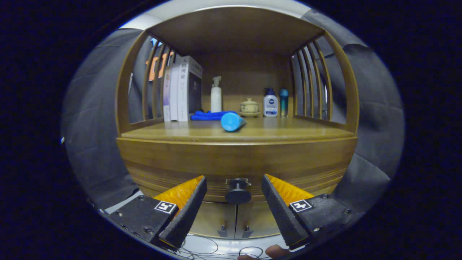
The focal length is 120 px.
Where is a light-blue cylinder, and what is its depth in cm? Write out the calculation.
Pixel: (233, 121)
Opposite edges: (223, 127), (239, 115)
Size in the image = √((239 - 223)² + (127 - 115)²) = 20 px
Actual size ≈ 3.4 cm
Depth = focal length · actual size / size in the image = 120 · 3.4 / 20 = 20.4 cm
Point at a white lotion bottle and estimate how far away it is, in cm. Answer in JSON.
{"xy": [215, 93], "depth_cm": 44.2}
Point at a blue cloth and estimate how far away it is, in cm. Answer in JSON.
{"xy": [199, 116], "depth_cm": 37.3}
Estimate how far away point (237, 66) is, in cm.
44.7
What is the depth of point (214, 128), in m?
0.221
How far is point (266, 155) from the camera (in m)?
0.155
